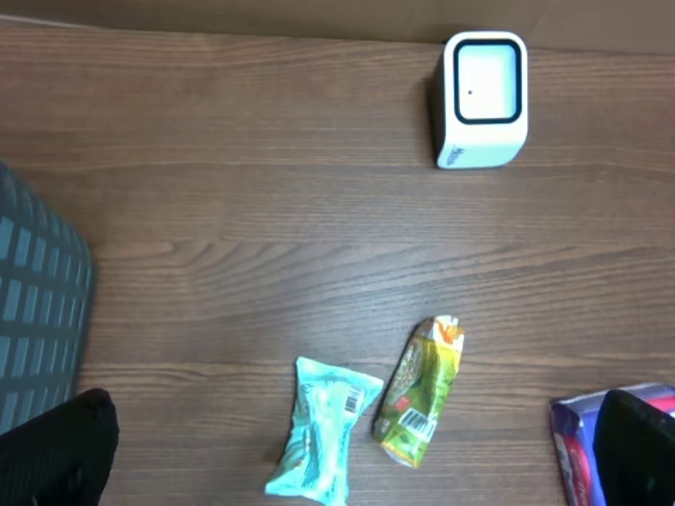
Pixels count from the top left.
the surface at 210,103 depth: 20.5 in
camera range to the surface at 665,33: 21.1 in
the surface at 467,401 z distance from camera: 18.3 in
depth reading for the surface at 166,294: 18.5 in
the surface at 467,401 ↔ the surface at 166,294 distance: 12.9 in
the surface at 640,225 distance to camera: 20.6 in
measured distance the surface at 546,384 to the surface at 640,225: 8.8 in
